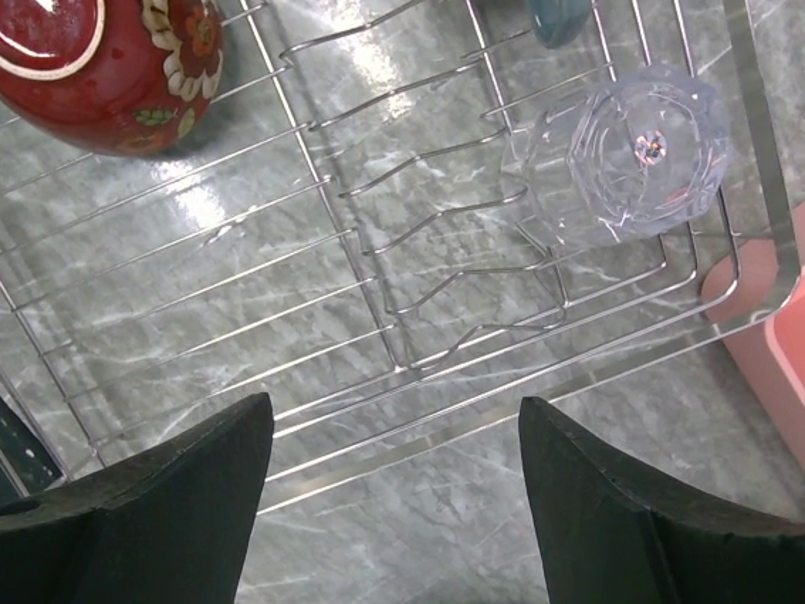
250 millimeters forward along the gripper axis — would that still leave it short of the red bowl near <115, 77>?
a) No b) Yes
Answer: a)
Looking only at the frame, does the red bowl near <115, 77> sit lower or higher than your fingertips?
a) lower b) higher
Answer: b)
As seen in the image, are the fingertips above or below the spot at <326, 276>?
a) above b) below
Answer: b)
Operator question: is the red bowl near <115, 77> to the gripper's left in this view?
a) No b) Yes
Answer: b)
